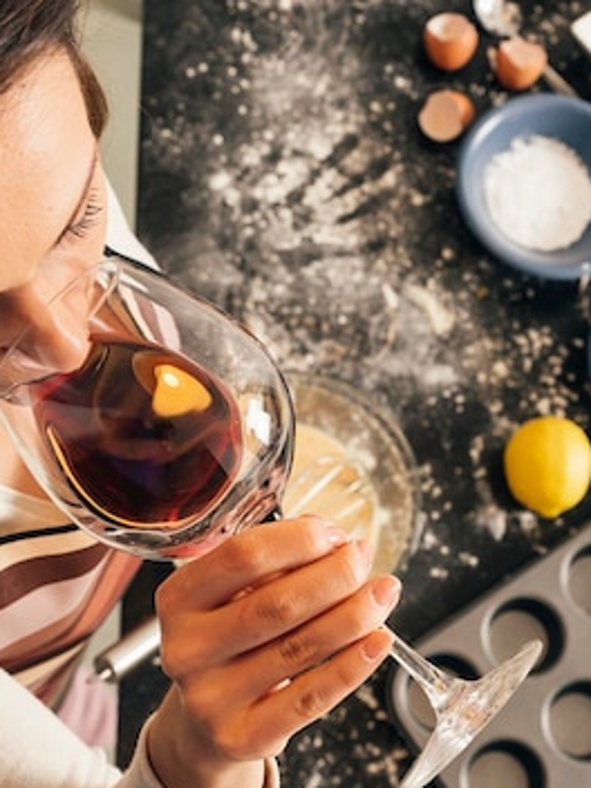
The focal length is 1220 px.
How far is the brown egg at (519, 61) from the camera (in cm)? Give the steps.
Edge pixels: (491, 64), (547, 64)
Physical span ≈ 6.1 cm
Span in pixels = 547 − 491 = 56 px
Distance = focal length × physical span ÷ span in pixels = 1220 × 6.1 ÷ 56 = 132.9 cm
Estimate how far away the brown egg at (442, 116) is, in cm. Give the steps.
Edge pixels: (417, 116), (474, 115)
Physical span ≈ 6.1 cm
Span in pixels = √((474 − 417)² + (116 − 115)²) = 57 px
Distance = focal length × physical span ÷ span in pixels = 1220 × 6.1 ÷ 57 = 130.6 cm
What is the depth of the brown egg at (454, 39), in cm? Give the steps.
Edge pixels: (450, 12), (450, 73)
Physical span ≈ 6.7 cm
Span in pixels = 73 − 12 = 61 px
Distance = focal length × physical span ÷ span in pixels = 1220 × 6.7 ÷ 61 = 134.0 cm
